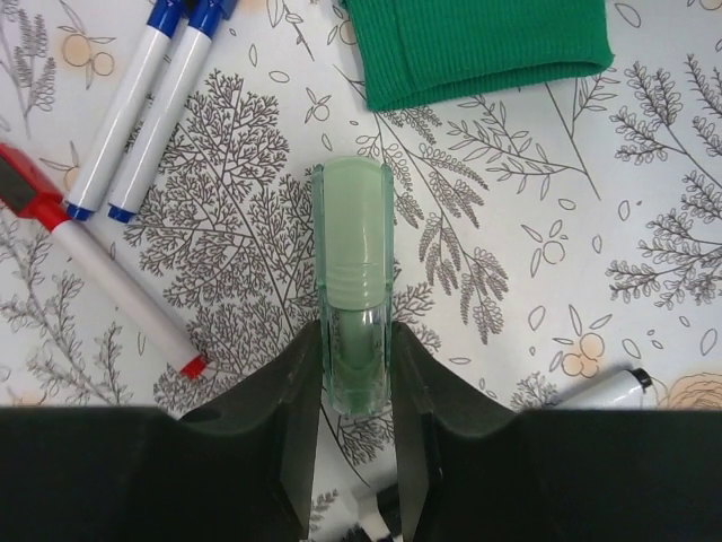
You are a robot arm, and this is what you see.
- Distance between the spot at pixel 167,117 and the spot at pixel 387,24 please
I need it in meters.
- 0.080 meters
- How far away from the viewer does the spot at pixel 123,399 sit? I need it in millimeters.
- 164 millimeters
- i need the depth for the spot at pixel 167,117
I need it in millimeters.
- 152 millimeters
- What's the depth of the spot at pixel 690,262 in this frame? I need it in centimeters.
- 15.8 centimeters
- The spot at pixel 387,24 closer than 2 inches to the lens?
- no
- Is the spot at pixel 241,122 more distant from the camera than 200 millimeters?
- no
